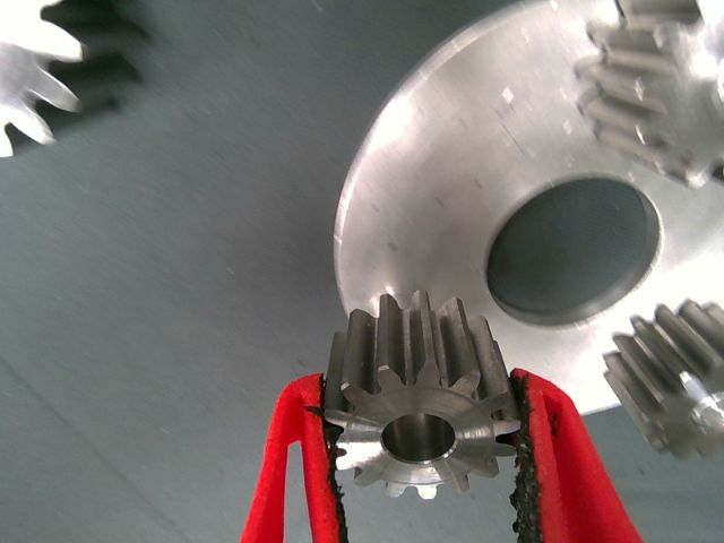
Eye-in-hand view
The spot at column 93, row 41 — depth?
8 cm
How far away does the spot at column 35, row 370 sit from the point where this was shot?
16 cm
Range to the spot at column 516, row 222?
13 cm
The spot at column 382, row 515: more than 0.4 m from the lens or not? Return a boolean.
False
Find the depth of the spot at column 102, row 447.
18 cm
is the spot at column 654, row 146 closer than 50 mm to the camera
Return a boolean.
False
